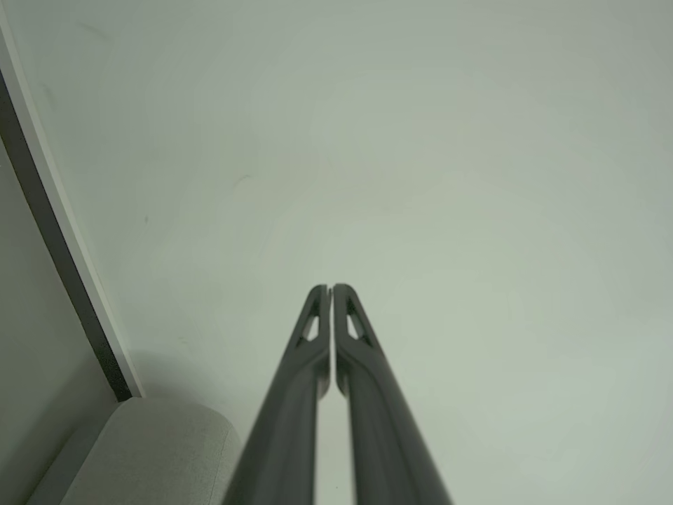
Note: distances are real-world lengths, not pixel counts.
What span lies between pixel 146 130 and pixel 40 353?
442mm

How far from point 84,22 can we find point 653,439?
1.542 m

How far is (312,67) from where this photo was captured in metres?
0.488

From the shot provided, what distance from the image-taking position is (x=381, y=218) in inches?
23.62

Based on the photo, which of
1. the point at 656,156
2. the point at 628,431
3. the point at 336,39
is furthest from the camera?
the point at 628,431

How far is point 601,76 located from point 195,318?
806 millimetres

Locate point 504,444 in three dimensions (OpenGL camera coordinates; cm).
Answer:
(45.5, -52.0, -90.4)

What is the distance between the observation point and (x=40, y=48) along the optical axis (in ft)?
1.499

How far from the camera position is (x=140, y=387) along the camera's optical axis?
0.780 metres

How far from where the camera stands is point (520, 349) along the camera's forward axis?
2.446 ft

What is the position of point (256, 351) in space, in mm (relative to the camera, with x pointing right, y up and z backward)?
(-174, -216, -735)

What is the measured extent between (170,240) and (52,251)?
0.740 ft

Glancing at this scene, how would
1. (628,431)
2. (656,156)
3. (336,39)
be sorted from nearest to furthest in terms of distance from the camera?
(336,39), (656,156), (628,431)

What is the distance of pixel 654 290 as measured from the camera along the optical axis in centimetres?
67.4

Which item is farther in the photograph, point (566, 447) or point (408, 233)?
point (566, 447)

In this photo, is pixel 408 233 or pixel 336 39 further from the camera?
pixel 408 233

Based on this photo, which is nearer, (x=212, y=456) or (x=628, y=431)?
(x=212, y=456)

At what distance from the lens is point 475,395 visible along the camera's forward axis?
0.813 m

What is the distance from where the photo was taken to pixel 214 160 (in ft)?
1.781

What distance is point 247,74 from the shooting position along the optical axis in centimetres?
48.9

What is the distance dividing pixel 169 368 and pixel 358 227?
545 mm

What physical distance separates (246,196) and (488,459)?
96.1 centimetres

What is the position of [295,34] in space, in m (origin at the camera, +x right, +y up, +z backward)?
(-0.056, 0.296, -0.469)
